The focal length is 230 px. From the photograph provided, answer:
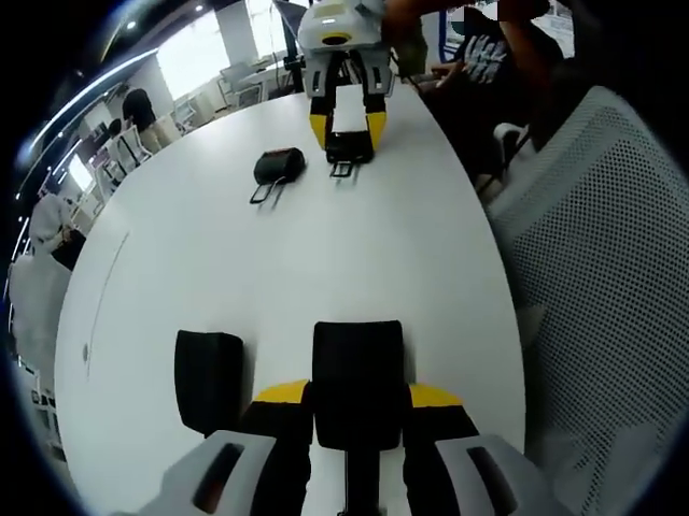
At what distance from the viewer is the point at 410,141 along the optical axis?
0.820 feet

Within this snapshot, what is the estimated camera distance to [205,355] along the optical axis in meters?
0.120

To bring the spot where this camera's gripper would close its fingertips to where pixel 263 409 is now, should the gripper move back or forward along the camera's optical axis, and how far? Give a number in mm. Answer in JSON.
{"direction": "back", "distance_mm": 42}

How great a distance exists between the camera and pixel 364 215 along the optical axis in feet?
0.639

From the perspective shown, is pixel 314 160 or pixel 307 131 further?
pixel 307 131

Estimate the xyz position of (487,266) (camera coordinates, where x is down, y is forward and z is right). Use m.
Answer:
(-0.005, 0.161, 0.106)

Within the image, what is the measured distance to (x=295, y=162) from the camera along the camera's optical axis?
0.228m

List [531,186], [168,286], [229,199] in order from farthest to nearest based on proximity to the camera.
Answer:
1. [229,199]
2. [168,286]
3. [531,186]

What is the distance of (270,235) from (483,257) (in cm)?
18.5

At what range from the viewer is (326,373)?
0.104 metres

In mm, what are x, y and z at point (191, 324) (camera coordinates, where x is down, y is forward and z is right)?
(46, 162, -145)

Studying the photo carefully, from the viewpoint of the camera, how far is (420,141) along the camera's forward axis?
249 mm

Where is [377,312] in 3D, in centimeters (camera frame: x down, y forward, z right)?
(2.7, 15.4, 1.6)

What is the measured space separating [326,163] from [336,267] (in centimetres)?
13.9

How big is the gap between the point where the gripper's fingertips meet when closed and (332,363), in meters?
0.022

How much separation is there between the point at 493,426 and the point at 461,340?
69 millimetres

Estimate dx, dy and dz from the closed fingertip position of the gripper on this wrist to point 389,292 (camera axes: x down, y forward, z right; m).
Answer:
(-0.044, 0.044, 0.021)

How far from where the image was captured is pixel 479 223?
18.1 centimetres

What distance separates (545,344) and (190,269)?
13.18 inches

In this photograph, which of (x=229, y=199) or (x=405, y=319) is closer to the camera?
(x=405, y=319)

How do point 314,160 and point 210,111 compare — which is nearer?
point 314,160

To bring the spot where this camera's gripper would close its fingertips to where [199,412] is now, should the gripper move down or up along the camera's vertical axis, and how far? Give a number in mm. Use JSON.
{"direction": "down", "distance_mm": 34}

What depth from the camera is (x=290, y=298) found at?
165 millimetres

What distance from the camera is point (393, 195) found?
0.668ft

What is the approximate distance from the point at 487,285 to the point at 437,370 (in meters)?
0.075

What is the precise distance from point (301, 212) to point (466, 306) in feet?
0.534

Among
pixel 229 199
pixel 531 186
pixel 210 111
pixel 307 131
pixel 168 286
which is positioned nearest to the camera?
pixel 531 186
